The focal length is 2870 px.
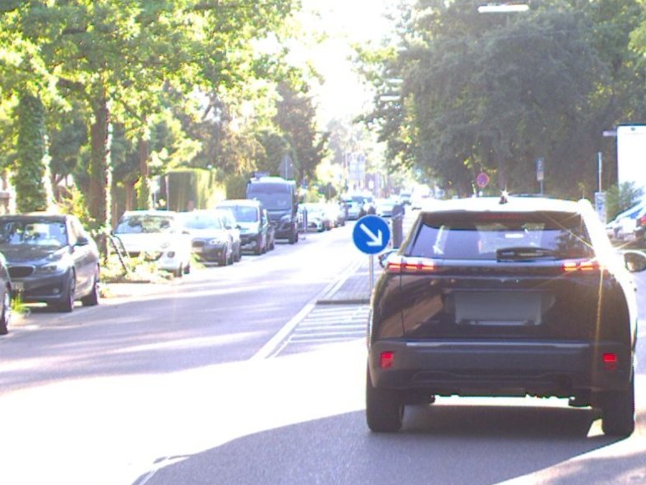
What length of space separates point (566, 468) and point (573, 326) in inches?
64.4

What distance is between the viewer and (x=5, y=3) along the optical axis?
36.4 m

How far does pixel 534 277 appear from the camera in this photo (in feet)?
58.2

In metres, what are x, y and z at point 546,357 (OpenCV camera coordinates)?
(1.37, 0.70, 17.63)

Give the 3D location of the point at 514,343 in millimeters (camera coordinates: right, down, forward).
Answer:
(1182, 618, 17696)

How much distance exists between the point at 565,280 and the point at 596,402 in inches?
40.8

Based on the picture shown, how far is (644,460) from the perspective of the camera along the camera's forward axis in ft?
55.5

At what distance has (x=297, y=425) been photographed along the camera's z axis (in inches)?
750

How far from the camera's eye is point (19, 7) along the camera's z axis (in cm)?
3645

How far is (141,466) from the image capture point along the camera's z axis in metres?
16.3

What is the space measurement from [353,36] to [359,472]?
42285mm

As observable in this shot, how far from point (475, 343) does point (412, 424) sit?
899mm

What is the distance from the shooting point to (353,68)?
58.4 metres

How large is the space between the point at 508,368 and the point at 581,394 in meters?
1.05

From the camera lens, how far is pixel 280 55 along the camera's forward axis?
6431cm

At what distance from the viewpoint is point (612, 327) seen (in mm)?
17735

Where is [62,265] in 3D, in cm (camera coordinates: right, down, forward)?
(-389, 35, 4310)
